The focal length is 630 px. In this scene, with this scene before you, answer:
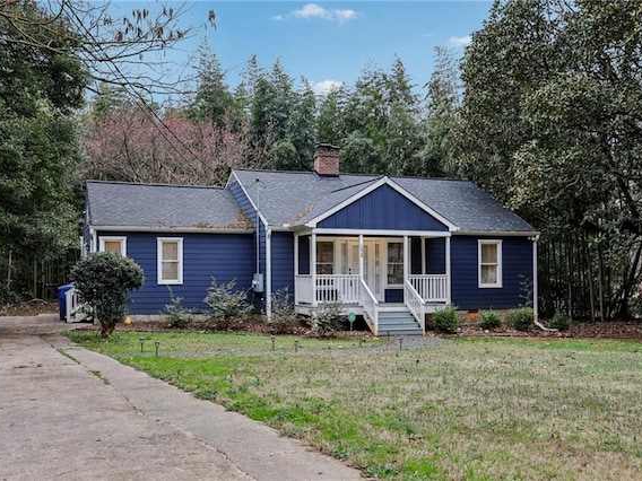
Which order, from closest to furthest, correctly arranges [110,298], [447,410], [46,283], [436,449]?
[436,449] < [447,410] < [110,298] < [46,283]

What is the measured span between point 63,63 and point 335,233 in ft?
26.2

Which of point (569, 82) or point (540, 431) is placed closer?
point (540, 431)

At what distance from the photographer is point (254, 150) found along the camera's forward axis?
31726 millimetres

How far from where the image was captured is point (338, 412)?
20.2 ft

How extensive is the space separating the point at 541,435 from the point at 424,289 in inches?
499

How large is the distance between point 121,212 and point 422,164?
53.4 feet

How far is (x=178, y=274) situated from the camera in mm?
17965

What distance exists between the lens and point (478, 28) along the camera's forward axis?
20708 mm

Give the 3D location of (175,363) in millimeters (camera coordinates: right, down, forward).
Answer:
(-2275, 1921, 9777)

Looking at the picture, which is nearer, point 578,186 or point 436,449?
point 436,449

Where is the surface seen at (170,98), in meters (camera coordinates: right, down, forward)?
(-1.23, -1.16, 5.10)

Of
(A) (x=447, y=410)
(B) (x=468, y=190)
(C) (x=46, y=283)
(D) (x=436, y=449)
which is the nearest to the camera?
(D) (x=436, y=449)

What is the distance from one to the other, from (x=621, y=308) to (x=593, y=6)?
1042cm

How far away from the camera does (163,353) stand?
11051 millimetres

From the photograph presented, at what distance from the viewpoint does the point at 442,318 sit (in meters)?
17.0

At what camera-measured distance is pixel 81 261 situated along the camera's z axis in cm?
1326

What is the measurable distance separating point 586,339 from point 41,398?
1353cm

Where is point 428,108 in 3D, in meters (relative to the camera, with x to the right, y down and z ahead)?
(5.92, -7.22, 34.42)

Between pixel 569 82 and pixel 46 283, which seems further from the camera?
pixel 46 283

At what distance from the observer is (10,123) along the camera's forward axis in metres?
13.4

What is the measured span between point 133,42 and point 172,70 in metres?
0.34

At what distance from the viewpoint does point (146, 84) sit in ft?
16.1
